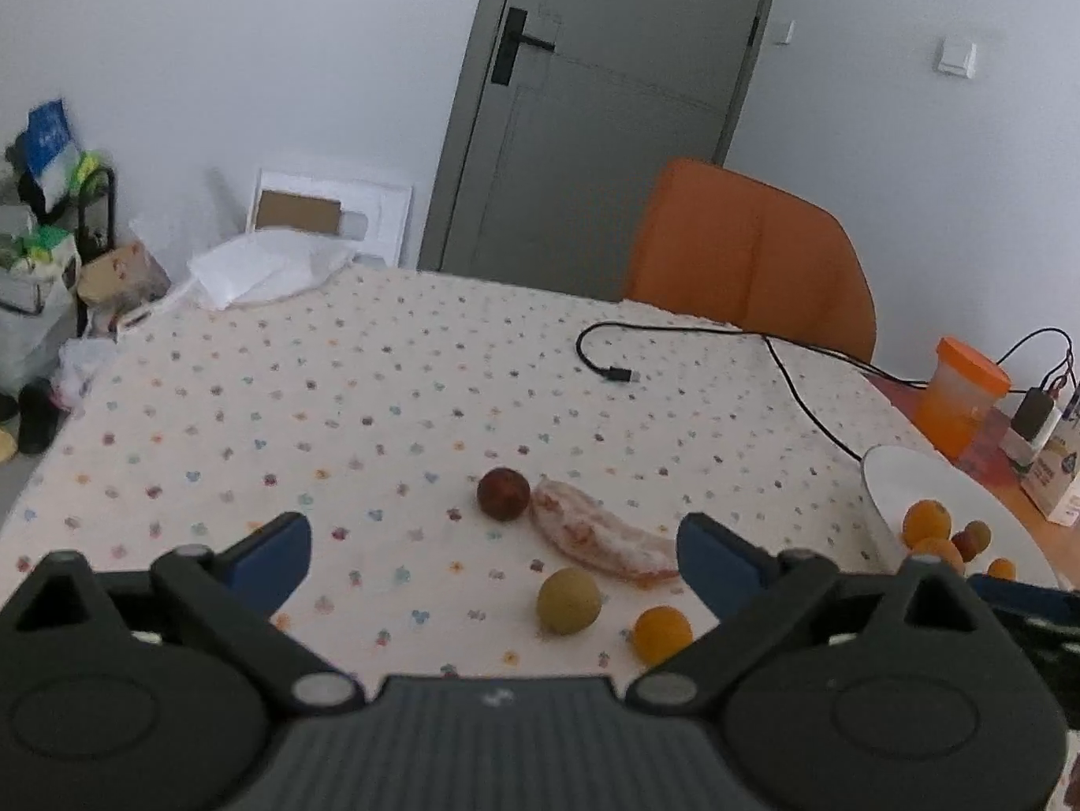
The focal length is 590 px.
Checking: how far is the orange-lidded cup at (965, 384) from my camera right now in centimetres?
~46.1 cm

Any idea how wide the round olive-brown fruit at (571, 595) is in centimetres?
~2.6 cm

